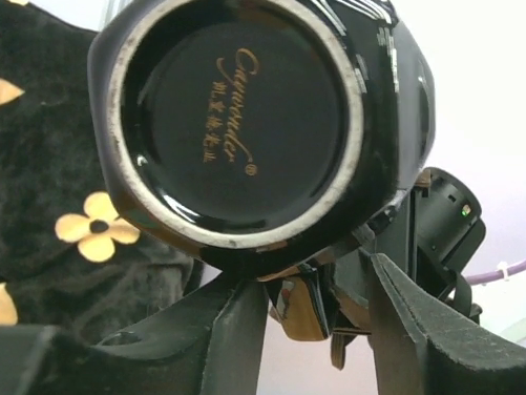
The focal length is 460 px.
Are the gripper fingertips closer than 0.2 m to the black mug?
Yes.
